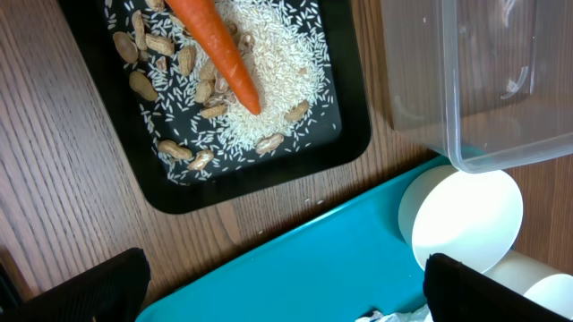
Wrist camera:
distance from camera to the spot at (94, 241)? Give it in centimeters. 26.1 cm
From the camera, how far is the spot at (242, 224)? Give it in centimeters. 28.4 cm
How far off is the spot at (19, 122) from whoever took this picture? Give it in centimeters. 22.5 cm
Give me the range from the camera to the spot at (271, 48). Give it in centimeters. 23.6 cm
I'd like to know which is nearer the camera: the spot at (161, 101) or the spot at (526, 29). The spot at (161, 101)
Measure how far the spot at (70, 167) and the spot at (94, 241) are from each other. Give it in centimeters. 7.0 cm
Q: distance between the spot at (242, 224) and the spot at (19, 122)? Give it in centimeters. 19.8 cm
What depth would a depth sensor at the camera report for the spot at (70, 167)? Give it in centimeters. 24.1 cm
